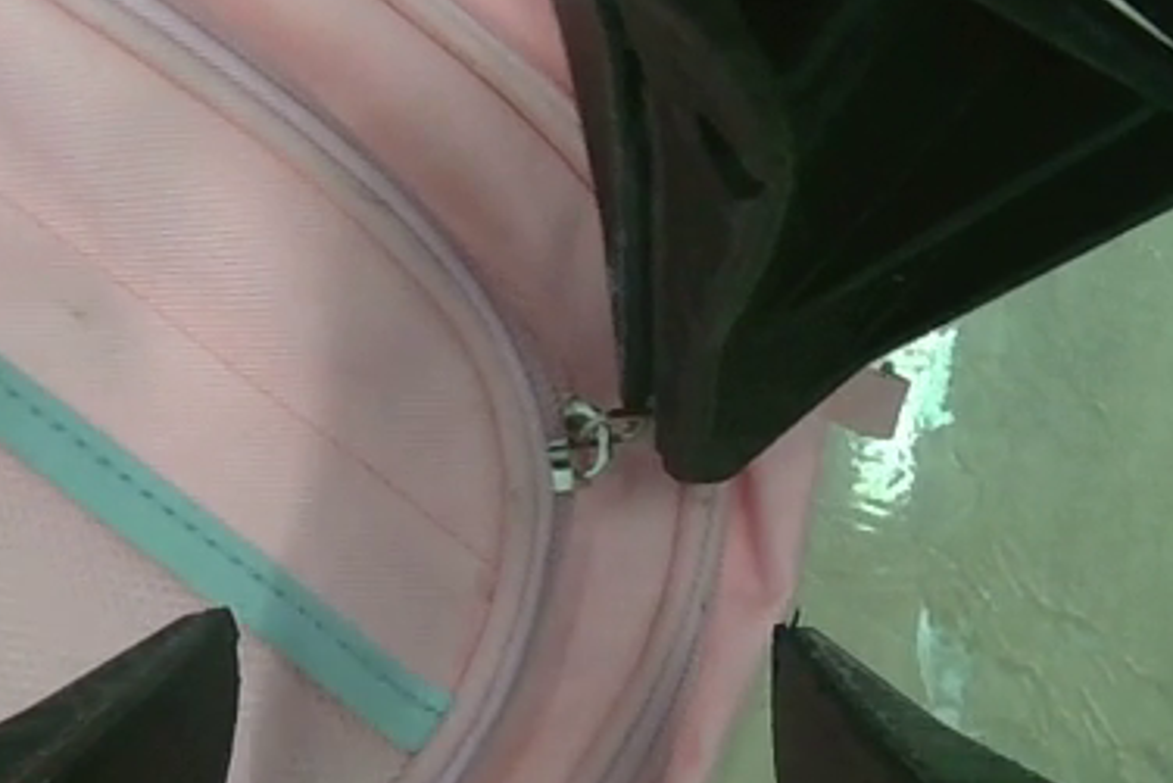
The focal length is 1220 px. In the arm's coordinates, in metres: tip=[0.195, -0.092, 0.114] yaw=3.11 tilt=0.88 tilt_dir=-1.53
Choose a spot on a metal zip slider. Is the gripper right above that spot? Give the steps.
Metal zip slider: at (594, 435)
Where the gripper would land: (522, 637)
Offset right in the image ≈ 0.009 m
Offset up in the image ≈ 0.028 m
Image right, in the arm's axes = (cos(yaw), sin(yaw)) = (cos(3.11), sin(3.11)) = (-1.000, 0.032)
Image up, in the arm's axes = (-sin(yaw), cos(yaw)) = (-0.032, -1.000)
Move = offset right × image right + offset up × image up = 0.009 × (-1.000, 0.032) + 0.028 × (-0.032, -1.000) = (-0.010, -0.028) m
Goal = tip + move = (0.195, -0.092) + (-0.010, -0.028) = (0.185, -0.120) m
Length of the move = √((-0.010)² + (-0.028)²) = 0.030 m
Lined up (within 0.02 m)? 0.030 ≥ 0.02, so no
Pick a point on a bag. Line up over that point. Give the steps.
Bag: at (73, 213)
Where the gripper would land: (522, 637)
Offset right in the image ≈ -0.068 m
Offset up in the image ≈ 0.061 m
Image right, in the arm's axes = (cos(yaw), sin(yaw)) = (cos(3.11), sin(3.11)) = (-1.000, 0.032)
Image up, in the arm's axes = (-sin(yaw), cos(yaw)) = (-0.032, -1.000)
Move = offset right × image right + offset up × image up = -0.068 × (-1.000, 0.032) + 0.061 × (-0.032, -1.000) = (0.066, -0.063) m
Goal = tip + move = (0.195, -0.092) + (0.066, -0.063) = (0.261, -0.155) m
Length of the move = √(0.066² + (-0.063)²) = 0.091 m
Lined up before moving (within 0.02 m)? 0.091 ≥ 0.02, so no
